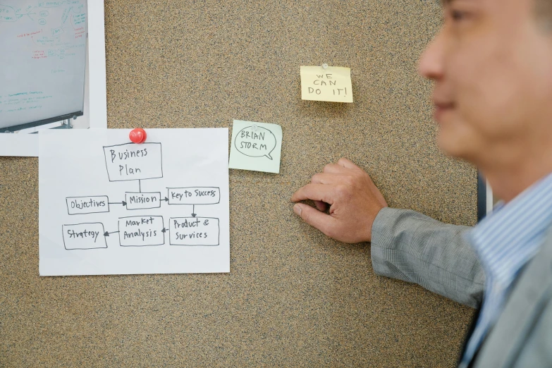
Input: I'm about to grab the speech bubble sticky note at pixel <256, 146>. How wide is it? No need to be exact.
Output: 77 millimeters
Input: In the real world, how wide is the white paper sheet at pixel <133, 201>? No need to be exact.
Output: 284 millimeters
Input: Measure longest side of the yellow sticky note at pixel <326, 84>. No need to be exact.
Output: 77 millimeters
